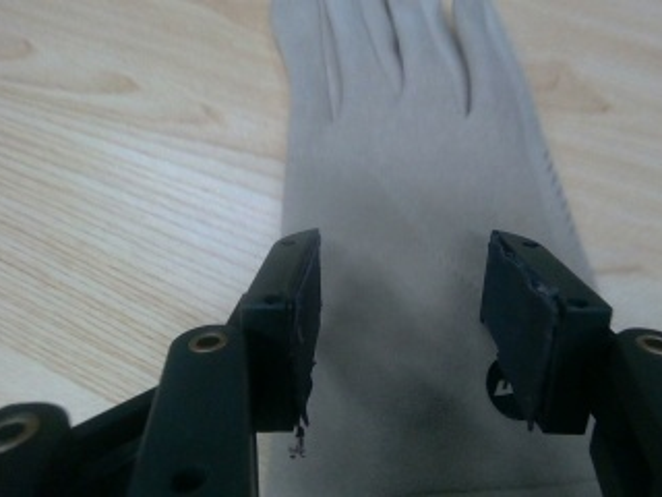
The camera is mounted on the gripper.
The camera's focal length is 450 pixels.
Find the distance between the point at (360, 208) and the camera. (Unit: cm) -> Roughly 14.2 cm.
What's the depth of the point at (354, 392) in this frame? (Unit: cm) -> Approximately 11.7 cm.
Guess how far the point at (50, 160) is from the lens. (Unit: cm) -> Roughly 15.7 cm.
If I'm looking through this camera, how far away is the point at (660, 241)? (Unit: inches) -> 5.2 in.
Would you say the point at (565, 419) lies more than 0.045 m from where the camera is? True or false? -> true
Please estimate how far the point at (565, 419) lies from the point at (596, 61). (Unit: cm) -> Roughly 15.4 cm.
